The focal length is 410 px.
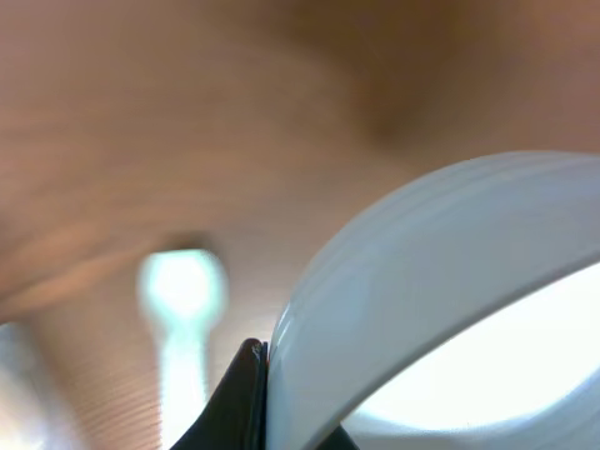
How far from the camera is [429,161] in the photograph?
240 millimetres

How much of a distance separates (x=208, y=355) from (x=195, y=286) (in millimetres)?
48

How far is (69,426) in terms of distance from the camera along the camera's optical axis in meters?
0.289

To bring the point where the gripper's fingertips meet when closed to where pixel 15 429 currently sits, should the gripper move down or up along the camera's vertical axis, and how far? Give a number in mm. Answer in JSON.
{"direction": "down", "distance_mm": 125}

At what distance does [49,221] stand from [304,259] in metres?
0.181

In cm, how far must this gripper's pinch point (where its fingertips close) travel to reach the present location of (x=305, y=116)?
18.0

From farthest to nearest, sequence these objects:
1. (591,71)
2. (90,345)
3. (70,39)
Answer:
(90,345), (70,39), (591,71)

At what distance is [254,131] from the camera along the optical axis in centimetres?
24.8

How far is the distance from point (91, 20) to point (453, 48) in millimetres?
222

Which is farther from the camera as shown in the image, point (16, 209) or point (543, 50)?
point (16, 209)

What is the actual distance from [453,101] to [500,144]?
0.116ft

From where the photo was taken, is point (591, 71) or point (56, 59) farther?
point (56, 59)

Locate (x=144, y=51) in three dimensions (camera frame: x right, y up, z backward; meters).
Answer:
(-0.099, 0.110, -0.249)

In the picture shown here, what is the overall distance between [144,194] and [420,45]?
0.625 feet

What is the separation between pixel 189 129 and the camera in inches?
9.93

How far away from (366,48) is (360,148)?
5.7 centimetres

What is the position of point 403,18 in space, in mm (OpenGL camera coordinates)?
(57, 116, -232)

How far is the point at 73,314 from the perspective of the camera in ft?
0.911

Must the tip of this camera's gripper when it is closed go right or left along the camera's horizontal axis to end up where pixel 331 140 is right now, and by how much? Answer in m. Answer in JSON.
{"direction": "right", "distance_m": 0.027}

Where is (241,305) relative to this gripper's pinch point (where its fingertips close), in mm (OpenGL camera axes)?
(-30, -18, -168)

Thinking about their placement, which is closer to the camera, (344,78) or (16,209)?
(344,78)

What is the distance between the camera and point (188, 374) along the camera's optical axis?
0.274m

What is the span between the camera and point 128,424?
0.284m

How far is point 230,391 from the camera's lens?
0.233 ft

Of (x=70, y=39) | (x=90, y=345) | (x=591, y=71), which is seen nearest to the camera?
(x=591, y=71)

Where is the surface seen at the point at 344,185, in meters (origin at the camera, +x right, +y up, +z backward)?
(0.026, 0.024, -0.247)

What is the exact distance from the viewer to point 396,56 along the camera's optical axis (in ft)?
0.770
